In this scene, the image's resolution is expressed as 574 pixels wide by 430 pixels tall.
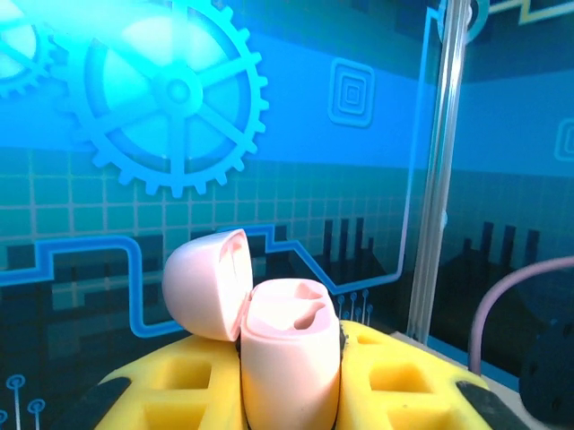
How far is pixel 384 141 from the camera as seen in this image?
72.7 centimetres

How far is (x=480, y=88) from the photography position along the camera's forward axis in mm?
744

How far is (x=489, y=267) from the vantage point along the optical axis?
2.450 ft

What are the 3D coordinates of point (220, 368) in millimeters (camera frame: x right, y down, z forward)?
(-13, 31, 70)

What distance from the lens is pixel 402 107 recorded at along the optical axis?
740 mm

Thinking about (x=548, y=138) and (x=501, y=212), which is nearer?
(x=548, y=138)

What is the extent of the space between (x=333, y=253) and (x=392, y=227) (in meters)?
0.178

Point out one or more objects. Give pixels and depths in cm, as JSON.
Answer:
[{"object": "pale pink charging case", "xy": [289, 350], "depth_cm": 6.9}]

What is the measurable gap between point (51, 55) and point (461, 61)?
0.769m

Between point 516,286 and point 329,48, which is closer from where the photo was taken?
point 329,48

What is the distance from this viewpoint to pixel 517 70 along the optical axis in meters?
0.687

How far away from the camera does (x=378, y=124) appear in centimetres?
71.1

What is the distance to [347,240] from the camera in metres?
0.711

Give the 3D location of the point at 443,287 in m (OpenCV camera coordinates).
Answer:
(0.377, 0.175, 0.836)

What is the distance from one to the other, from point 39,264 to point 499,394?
0.772 metres

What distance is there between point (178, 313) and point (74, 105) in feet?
1.415

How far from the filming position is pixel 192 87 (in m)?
0.487

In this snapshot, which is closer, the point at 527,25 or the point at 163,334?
the point at 163,334
